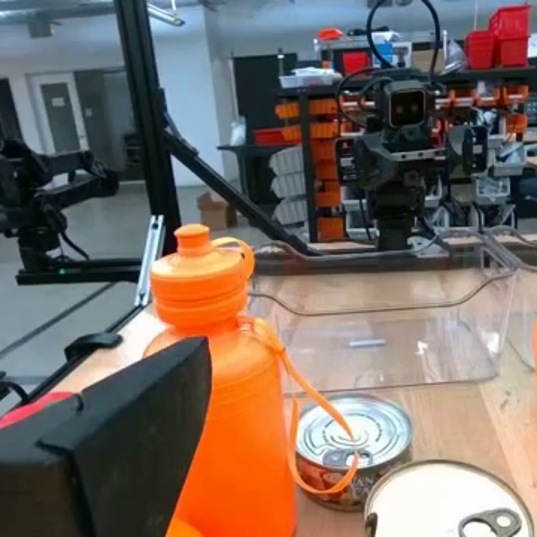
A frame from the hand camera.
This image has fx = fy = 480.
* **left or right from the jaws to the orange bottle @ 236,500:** left
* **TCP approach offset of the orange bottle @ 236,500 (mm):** 94
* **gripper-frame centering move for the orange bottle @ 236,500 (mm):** left: 60, then down: 141
